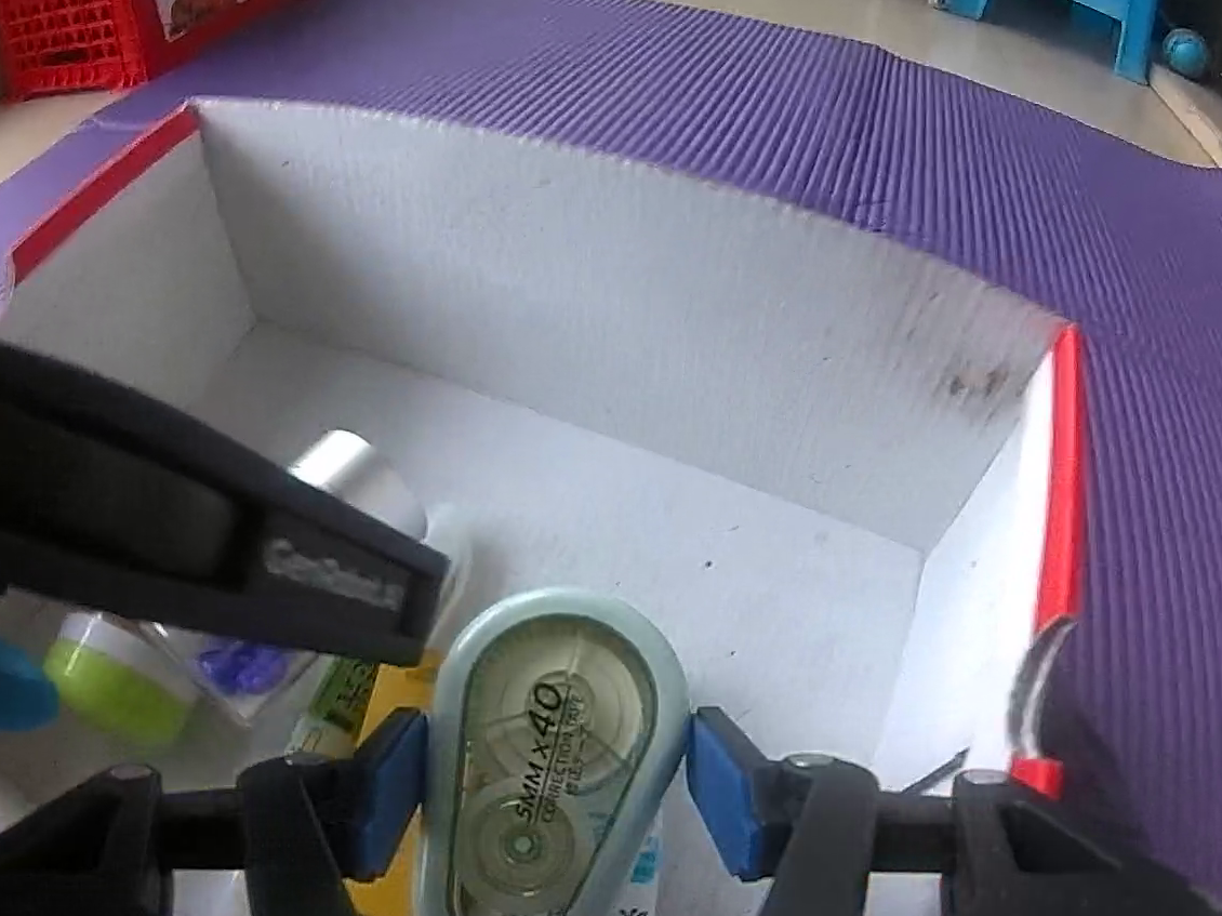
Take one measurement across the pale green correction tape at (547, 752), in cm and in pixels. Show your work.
True span ~ 3.9 cm
Edges: (429, 745), (659, 808)
Span in the image = sqrt((659 - 429)**2 + (808 - 745)**2) = 238 px
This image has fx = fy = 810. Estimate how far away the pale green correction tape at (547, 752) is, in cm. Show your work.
Depth = focal length * true span / span in the image = 810 * 3.9 / 238 = 13.3 cm
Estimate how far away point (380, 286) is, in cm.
26.0
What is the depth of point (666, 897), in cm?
19.0
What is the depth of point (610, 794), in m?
0.128
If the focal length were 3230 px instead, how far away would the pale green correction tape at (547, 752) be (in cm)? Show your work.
Depth = focal length * true span / span in the image = 3230 * 3.9 / 238 = 52.9 cm
